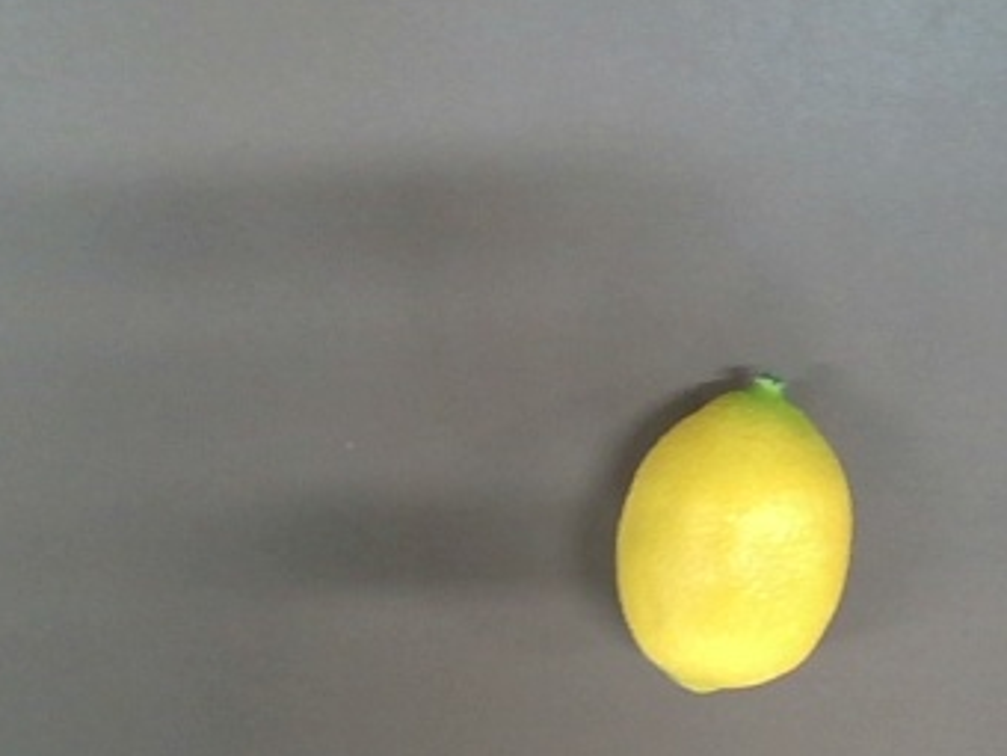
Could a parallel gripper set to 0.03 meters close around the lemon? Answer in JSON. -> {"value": false}
